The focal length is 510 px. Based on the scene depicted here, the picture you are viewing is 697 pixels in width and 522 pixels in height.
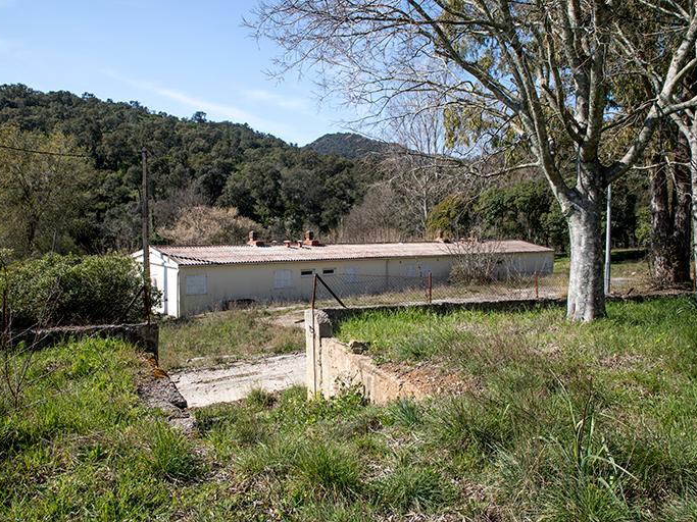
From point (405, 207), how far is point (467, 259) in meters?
17.3

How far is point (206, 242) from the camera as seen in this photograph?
3737 cm

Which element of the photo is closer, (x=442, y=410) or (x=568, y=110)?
(x=442, y=410)

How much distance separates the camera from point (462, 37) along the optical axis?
10.2 metres

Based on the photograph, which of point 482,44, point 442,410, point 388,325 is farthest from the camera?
point 482,44

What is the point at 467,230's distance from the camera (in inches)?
1432

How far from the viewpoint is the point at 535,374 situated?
14.5 feet

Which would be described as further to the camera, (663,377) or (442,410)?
(663,377)

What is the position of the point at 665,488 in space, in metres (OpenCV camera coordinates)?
(1.77, 1.27, 2.87)

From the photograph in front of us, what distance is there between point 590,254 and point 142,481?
25.5ft

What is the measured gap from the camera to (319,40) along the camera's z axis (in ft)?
26.6

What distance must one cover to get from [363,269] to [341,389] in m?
22.1

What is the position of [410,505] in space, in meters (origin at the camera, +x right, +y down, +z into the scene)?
(0.35, 1.39, 2.93)

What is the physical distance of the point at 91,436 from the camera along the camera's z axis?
3615 millimetres

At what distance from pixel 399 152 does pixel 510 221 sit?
113 feet

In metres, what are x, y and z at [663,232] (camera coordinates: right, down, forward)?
(9.83, -0.87, 16.00)

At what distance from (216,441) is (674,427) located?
129 inches

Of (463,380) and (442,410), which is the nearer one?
(442,410)

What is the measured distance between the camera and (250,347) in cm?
1435

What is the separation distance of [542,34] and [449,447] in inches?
327

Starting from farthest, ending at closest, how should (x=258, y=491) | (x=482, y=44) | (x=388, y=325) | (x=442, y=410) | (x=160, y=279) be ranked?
1. (x=160, y=279)
2. (x=482, y=44)
3. (x=388, y=325)
4. (x=442, y=410)
5. (x=258, y=491)

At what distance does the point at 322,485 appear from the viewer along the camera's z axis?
3030 mm

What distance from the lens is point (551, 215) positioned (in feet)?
128
